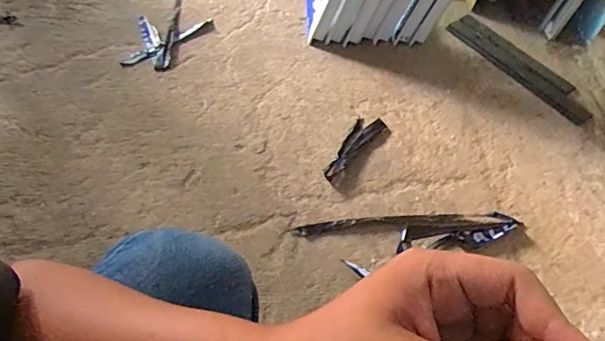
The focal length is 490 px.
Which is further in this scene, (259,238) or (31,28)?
(31,28)

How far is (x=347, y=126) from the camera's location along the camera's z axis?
1008mm

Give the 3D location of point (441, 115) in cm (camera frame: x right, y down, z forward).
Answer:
(29.3, -11.5, 103.3)

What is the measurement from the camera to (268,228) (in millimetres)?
873

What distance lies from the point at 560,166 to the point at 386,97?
0.37 meters

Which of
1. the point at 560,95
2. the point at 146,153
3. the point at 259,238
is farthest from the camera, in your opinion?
the point at 560,95

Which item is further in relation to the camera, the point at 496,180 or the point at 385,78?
the point at 385,78

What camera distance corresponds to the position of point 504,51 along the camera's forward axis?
1.14 metres

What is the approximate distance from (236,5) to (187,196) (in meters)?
0.55

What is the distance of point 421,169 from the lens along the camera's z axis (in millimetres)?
954

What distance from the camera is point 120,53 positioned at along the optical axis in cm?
109.7

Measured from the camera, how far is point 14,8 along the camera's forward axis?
1151mm

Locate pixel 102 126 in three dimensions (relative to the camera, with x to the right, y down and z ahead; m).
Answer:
(-0.401, -0.088, 0.987)

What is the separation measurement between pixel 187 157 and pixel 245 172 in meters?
0.12

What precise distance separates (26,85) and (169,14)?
13.94 inches

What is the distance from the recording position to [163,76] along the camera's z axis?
1075 millimetres

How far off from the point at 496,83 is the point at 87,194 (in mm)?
870

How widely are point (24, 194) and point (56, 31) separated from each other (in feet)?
1.43

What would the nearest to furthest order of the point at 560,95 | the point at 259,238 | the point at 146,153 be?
the point at 259,238 < the point at 146,153 < the point at 560,95

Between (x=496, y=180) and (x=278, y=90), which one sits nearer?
(x=496, y=180)

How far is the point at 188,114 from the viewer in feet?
3.33

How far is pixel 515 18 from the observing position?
122.8cm

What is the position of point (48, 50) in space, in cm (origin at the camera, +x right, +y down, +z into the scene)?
(-56.2, -26.5, 108.6)
